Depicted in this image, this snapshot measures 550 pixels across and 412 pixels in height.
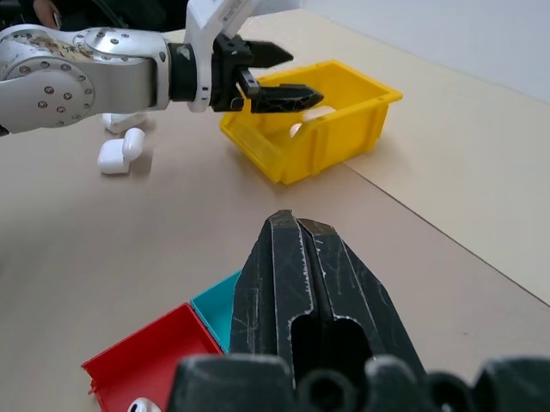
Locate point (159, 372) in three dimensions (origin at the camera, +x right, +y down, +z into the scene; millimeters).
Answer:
(-73, 111, 221)

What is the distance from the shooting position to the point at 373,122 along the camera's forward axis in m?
0.385

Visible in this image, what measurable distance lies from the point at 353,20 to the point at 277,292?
830mm

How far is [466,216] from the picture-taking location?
1.126 ft

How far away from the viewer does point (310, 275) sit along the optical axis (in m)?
0.067

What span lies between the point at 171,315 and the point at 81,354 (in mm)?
76

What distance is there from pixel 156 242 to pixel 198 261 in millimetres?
46

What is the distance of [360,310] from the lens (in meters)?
0.061

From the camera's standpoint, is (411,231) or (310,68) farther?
(310,68)

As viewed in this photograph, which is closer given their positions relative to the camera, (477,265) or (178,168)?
(477,265)

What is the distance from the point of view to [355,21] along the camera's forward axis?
0.745 metres

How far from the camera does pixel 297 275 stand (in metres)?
0.064

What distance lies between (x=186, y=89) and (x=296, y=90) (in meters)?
0.105

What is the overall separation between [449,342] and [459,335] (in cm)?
1.1

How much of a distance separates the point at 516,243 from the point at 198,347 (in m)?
0.304

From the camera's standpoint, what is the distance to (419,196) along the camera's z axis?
1.188 ft

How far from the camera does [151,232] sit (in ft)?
1.045

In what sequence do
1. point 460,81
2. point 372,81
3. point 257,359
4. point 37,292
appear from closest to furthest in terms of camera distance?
point 257,359 < point 37,292 < point 372,81 < point 460,81

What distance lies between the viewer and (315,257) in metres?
0.071

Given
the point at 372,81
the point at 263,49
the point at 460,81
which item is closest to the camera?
the point at 263,49

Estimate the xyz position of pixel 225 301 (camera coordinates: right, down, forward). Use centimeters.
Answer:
(-3.3, 7.3, 25.3)

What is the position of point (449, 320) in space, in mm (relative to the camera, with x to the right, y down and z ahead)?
(138, 90, 259)

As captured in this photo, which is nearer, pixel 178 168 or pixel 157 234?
pixel 157 234
